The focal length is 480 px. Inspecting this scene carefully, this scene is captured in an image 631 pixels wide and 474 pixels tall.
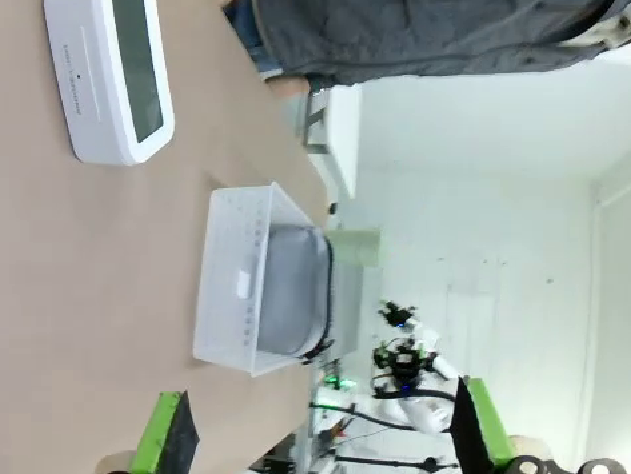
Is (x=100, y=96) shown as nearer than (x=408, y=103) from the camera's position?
Yes

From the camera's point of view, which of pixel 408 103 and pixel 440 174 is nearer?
pixel 408 103

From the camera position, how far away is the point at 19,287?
256 mm

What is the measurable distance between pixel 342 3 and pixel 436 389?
91.8 cm

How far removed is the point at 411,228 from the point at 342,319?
4.594 ft

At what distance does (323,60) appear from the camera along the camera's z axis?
0.708 metres

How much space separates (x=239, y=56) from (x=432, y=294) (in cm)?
290.8

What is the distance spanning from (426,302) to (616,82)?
1917 millimetres

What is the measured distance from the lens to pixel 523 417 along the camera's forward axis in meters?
2.943

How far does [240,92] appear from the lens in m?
0.607

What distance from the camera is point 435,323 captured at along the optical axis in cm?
323.5

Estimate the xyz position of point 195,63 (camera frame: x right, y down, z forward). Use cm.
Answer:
(-12.4, -18.2, 47.4)

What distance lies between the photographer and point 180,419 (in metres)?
0.120

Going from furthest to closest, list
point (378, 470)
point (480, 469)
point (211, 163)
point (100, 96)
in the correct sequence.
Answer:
point (378, 470) → point (211, 163) → point (100, 96) → point (480, 469)

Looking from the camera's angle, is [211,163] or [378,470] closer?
[211,163]

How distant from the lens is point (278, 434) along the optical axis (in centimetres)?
87.3

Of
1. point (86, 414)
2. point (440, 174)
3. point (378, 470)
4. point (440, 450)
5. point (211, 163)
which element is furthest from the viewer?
point (440, 174)

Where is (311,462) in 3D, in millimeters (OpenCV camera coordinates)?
(-9, 1023, 2039)

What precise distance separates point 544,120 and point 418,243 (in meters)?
1.226

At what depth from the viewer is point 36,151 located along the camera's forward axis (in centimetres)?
26.5

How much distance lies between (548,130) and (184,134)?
9.647ft

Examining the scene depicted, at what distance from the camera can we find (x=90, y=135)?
0.292 m

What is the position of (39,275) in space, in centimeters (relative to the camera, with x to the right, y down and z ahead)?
(-17.7, 2.4, 27.5)
